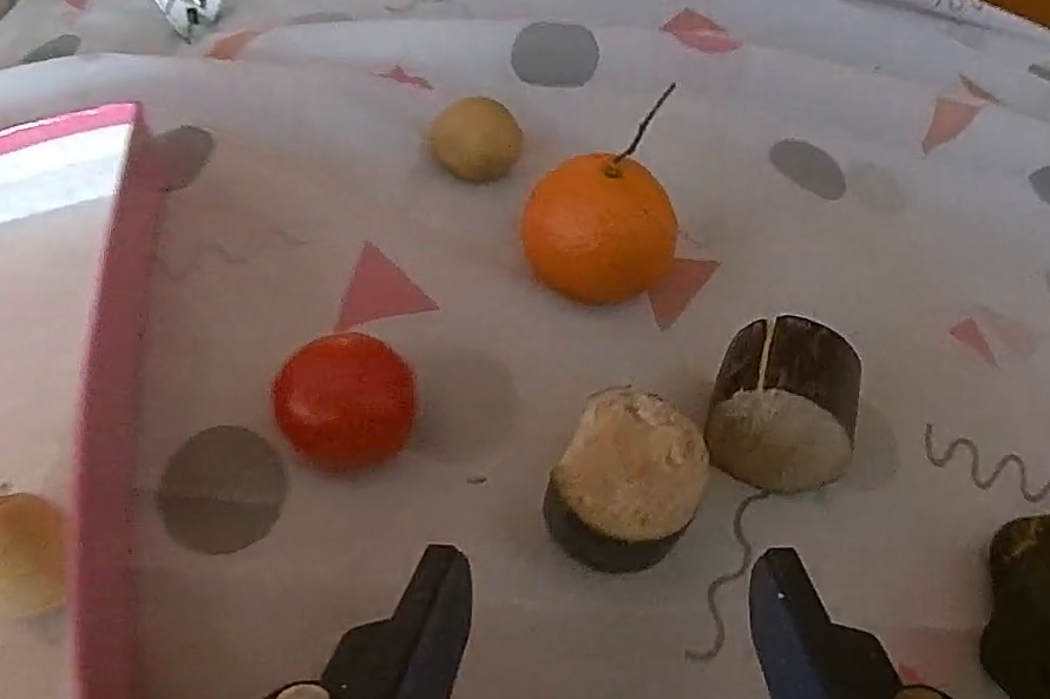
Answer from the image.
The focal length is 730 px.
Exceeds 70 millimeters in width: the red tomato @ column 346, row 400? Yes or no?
No.
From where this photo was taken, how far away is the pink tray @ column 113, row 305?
About 132 millimeters.
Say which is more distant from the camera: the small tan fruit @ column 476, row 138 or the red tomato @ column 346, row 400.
The small tan fruit.
